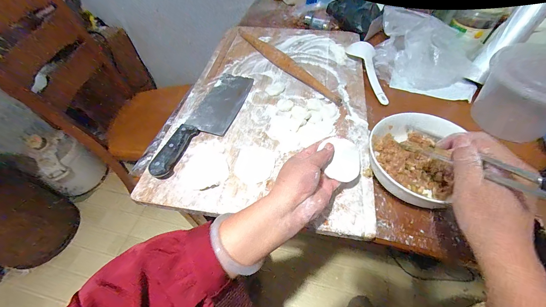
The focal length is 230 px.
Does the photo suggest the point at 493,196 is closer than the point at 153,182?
Yes

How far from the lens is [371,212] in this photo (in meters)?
0.351

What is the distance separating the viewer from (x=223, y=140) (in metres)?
0.446

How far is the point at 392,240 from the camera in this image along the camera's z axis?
35.4cm

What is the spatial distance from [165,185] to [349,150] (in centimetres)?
30.8

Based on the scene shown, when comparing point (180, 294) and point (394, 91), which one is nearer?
point (180, 294)

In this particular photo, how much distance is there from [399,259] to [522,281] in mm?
949

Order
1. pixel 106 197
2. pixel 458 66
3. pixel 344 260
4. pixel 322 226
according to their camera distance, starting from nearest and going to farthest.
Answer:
pixel 322 226
pixel 458 66
pixel 344 260
pixel 106 197

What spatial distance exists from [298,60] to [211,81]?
228 mm

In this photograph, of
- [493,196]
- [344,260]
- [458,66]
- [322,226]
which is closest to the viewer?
[493,196]

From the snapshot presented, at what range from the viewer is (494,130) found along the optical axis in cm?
45.0

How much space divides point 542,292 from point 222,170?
0.392 m

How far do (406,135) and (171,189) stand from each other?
431mm

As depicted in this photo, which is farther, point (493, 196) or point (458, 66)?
point (458, 66)

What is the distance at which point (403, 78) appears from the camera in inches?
22.18

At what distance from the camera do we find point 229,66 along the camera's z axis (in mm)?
602

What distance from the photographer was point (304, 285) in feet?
3.372

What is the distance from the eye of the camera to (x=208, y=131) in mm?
458

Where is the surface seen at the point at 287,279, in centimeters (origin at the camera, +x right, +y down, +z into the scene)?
(6.7, 57.3, 104.6)

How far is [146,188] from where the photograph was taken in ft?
1.283

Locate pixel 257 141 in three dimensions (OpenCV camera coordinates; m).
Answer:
(-0.030, -0.024, 0.441)

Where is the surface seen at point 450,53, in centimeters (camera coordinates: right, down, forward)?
(40.9, -23.1, 53.0)

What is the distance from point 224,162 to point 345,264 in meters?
0.896
